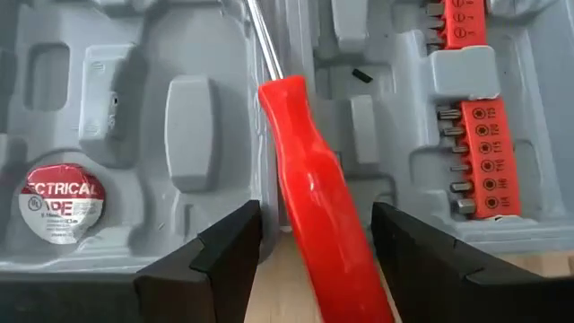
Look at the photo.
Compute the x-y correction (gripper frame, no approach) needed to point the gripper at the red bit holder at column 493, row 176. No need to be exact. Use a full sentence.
Lining the jaws up with the red bit holder at column 493, row 176 requires a translation of 3 in to the right and 0 in up.
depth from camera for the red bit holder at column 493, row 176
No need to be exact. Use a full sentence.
The picture puts the red bit holder at column 493, row 176 at a depth of 5 in.
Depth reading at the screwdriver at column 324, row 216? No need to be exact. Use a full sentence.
The screwdriver has a depth from the camera of 3 in.
